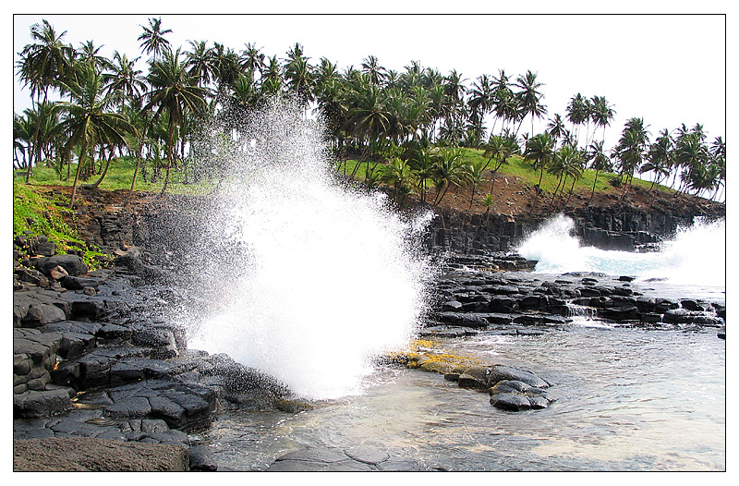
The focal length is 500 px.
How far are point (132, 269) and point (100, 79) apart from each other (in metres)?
10.7

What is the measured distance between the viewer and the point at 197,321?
33.6 feet

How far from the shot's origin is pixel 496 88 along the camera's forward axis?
6266cm

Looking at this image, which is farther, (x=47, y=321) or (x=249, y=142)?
(x=249, y=142)

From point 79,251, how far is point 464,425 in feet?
55.3

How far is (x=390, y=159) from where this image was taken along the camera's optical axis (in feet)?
153

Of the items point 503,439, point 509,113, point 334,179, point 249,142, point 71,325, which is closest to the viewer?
point 503,439

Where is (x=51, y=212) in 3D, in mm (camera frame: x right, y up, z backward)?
(-13177, 1243, -20812)

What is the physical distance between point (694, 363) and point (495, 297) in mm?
7641

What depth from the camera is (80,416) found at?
5223 millimetres

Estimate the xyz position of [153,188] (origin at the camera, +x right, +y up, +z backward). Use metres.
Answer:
(-13.84, 3.53, -32.25)

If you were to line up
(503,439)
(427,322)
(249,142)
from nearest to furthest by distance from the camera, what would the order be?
(503,439) < (427,322) < (249,142)

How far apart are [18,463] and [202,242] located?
20903 millimetres

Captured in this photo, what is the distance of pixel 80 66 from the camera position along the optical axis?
29.5 metres

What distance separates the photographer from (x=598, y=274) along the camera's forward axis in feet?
90.0

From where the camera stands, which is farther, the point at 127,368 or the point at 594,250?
the point at 594,250

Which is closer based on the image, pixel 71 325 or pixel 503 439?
pixel 503 439

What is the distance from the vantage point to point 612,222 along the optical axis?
5300cm

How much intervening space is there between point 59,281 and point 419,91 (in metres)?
39.3

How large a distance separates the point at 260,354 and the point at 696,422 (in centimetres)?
573

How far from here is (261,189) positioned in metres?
14.9

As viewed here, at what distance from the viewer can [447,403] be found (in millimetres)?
6625

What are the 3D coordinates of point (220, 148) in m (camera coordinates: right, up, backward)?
(-9.86, 6.26, -33.22)
